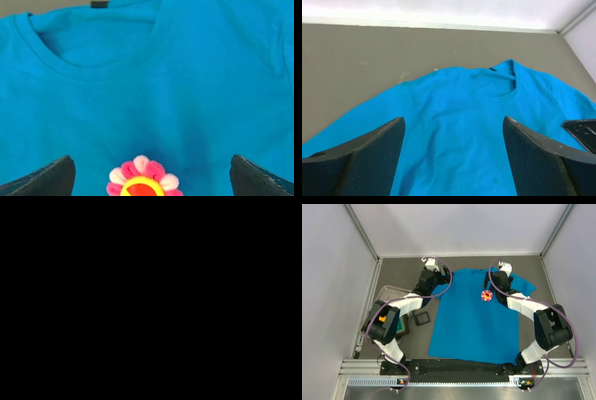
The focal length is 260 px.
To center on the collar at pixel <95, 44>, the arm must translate left.
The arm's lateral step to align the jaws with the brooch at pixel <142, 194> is 1 cm to the left.
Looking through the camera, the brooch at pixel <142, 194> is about 22 cm away.
